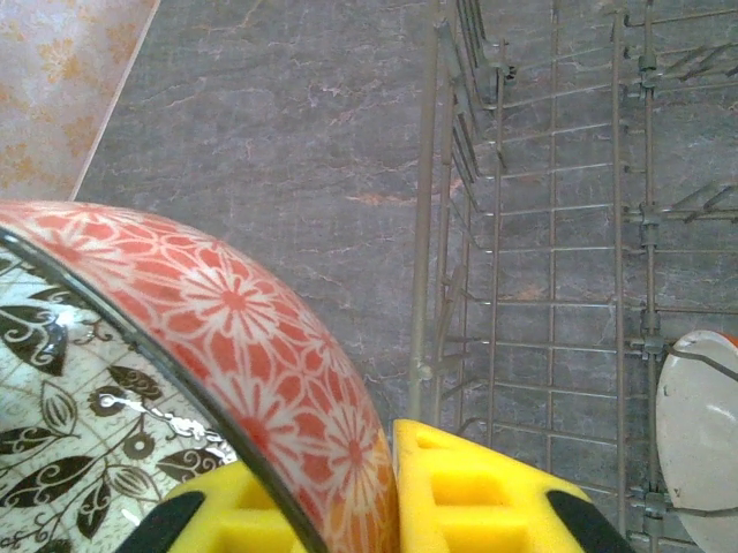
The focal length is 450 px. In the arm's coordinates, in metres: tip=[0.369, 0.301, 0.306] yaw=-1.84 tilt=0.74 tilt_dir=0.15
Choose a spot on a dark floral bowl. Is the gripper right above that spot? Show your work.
Dark floral bowl: pixel (163, 362)
Going straight down, the gripper lands at: (501, 387)
Error right in the picture ≈ -0.005 m
Error up in the picture ≈ 0.016 m
Picture right, in the arm's axes = (cos(yaw), sin(yaw)) = (cos(-1.84), sin(-1.84)) = (-0.266, -0.964)
Picture up, in the arm's axes = (-sin(yaw), cos(yaw)) = (0.964, -0.266)
Move = error right × picture right + error up × picture up = -0.005 × (-0.266, -0.964) + 0.016 × (0.964, -0.266) = (0.017, 0.001) m
New position = tip + move = (0.369, 0.301) + (0.017, 0.001) = (0.386, 0.302) m
Length of the move = √(0.017² + 0.001²) = 0.017 m
Lined up (within 0.02 m)? 0.017 < 0.02, so yes
